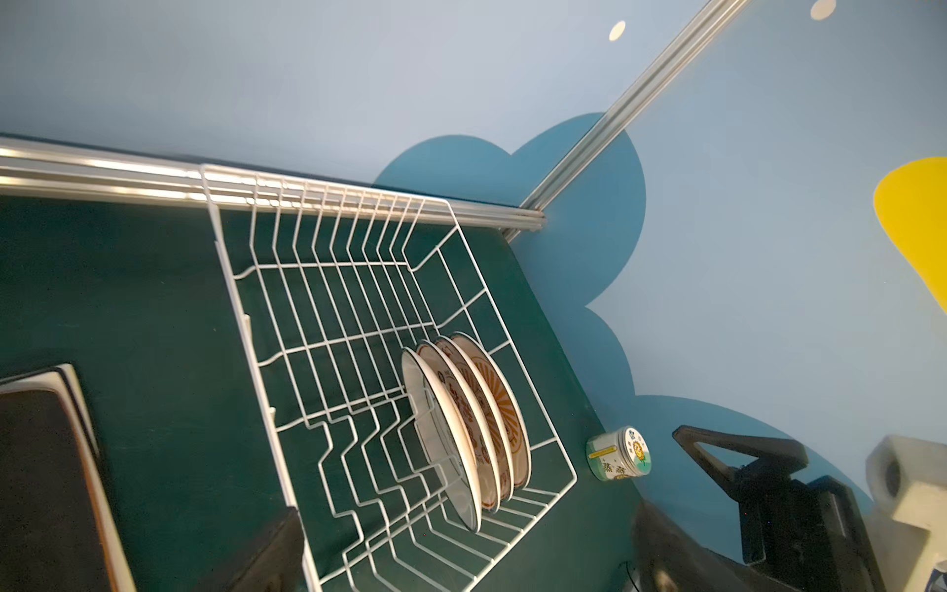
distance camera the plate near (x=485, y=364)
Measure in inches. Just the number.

13.9

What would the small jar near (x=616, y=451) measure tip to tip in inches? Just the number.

4.4

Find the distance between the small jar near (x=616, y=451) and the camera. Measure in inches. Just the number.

24.1

